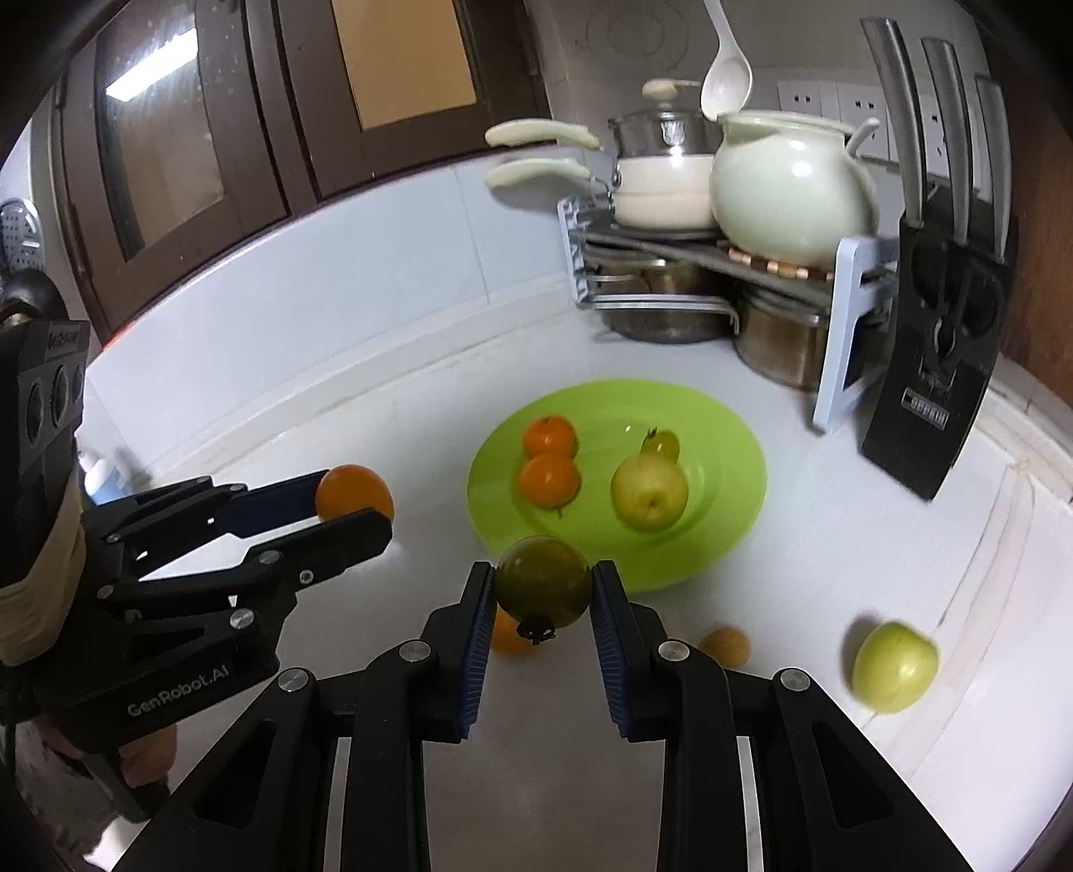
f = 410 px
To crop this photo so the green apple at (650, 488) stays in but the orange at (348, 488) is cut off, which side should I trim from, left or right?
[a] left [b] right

[a]

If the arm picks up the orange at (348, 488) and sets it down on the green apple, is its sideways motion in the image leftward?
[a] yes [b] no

[b]

